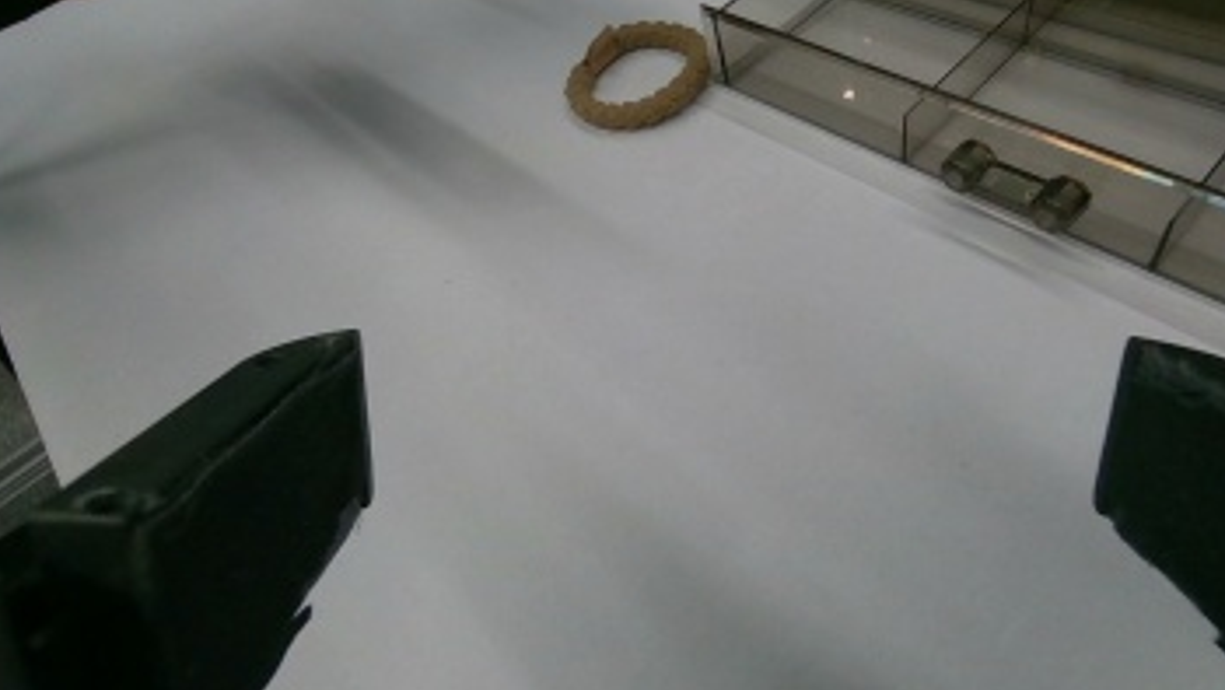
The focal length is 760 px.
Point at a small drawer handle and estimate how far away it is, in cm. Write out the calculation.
Pixel: (1048, 201)
Edge pixels: (951, 156), (1079, 213)
Size in pixels = √((1079 - 951)² + (213 - 156)²) = 140 px
True size ≈ 3.4 cm
Depth = focal length × true size / size in pixels = 760 × 3.4 / 140 = 18.5 cm
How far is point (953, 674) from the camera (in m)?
0.141
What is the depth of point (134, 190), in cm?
31.0
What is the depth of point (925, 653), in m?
0.144
